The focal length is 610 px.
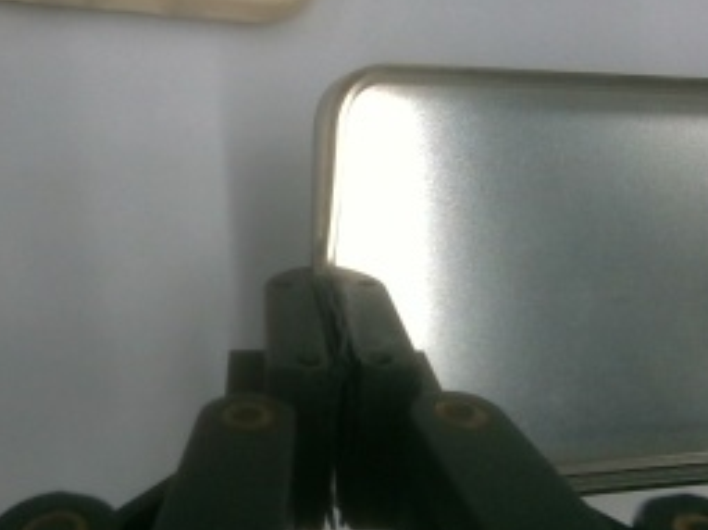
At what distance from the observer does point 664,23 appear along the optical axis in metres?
0.167

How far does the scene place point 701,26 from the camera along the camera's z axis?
6.70 inches

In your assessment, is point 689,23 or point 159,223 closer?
point 159,223

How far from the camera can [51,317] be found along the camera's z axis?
11.9cm

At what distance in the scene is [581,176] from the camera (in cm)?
9.9

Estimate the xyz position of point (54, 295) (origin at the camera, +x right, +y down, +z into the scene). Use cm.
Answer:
(-6.3, 0.6, 11.9)

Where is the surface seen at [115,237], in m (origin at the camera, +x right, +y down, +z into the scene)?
(-0.051, -0.006, 0.123)

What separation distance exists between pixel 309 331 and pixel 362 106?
0.106 feet

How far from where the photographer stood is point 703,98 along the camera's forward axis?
3.99 inches

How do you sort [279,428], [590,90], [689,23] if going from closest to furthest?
[279,428], [590,90], [689,23]

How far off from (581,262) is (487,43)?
2.79 inches

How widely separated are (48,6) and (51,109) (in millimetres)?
21

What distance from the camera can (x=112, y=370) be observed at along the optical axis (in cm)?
12.4

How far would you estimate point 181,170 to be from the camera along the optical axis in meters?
0.127

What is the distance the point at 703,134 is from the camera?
4.06 inches

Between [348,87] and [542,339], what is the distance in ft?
0.171

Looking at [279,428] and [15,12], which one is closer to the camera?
[279,428]

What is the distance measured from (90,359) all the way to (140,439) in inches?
0.82

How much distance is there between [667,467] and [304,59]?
0.109 metres

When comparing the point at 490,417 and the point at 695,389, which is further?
the point at 695,389

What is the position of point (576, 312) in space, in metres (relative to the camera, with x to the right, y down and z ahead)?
(0.036, 0.008, 0.105)

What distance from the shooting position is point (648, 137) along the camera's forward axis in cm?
10.1

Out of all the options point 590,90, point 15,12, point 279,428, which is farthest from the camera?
point 15,12
